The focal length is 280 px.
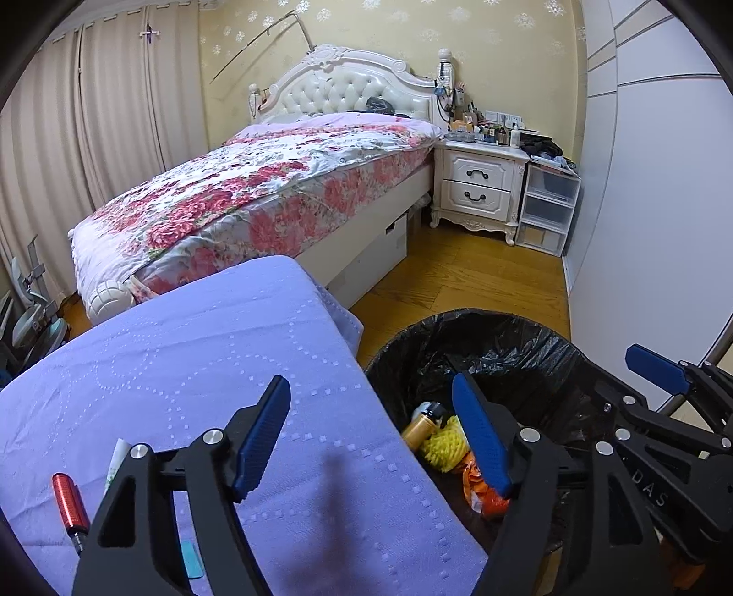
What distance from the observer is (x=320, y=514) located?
109 mm

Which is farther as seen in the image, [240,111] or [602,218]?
[240,111]

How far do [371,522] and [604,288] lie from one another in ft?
3.258

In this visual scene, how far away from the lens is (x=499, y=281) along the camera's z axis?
127.7 cm

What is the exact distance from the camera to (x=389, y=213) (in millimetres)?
1177

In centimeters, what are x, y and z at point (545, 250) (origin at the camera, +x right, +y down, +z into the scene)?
(107.7, -35.5, 146.0)

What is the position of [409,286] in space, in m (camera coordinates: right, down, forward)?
(0.178, -0.101, 1.280)

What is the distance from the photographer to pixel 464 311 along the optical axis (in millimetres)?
313

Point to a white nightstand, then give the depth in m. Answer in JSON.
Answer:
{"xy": [479, 188], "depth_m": 1.402}

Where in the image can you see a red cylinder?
(68, 504)

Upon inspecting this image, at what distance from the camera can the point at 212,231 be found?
1.572ft

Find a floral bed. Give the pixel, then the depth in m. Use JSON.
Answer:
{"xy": [257, 193], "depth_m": 0.572}

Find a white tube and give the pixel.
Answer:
(117, 463)

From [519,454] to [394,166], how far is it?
46.20 inches

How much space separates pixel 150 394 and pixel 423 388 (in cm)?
28.3

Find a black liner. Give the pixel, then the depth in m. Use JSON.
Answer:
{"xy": [485, 339], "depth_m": 0.322}

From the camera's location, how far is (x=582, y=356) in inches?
9.83

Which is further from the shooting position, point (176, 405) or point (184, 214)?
point (184, 214)

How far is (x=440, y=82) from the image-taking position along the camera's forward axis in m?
1.340

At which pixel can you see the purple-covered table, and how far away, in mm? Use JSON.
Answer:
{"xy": [183, 358], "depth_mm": 191}

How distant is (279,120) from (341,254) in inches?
67.42

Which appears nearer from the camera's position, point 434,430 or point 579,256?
point 434,430

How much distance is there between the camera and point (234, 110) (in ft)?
7.267
